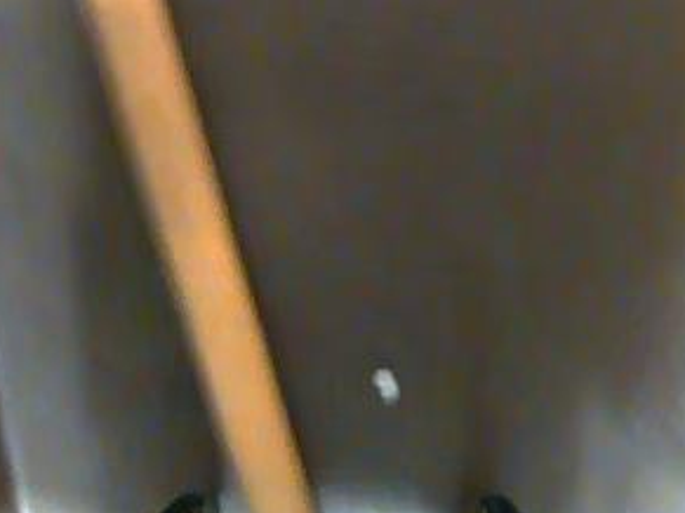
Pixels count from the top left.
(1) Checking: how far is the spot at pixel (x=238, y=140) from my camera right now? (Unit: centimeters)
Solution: The camera depth at the spot at pixel (x=238, y=140) is 8.6cm.
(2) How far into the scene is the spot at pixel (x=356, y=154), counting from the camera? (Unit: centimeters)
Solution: Judging by eye, the spot at pixel (x=356, y=154) is 8.6cm from the camera.
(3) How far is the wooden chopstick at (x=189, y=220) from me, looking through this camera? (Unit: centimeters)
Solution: The depth of the wooden chopstick at (x=189, y=220) is 8.8cm.
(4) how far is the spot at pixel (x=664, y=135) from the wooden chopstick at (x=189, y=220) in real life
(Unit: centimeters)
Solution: The distance separating the wooden chopstick at (x=189, y=220) and the spot at pixel (x=664, y=135) is roughly 5.4cm.
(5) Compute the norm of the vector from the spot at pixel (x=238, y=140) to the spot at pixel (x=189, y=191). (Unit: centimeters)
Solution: The vector from the spot at pixel (x=238, y=140) to the spot at pixel (x=189, y=191) has a length of 0.8cm.
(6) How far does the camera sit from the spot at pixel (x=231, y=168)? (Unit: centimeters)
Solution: The camera is separated from the spot at pixel (x=231, y=168) by 8.7cm.
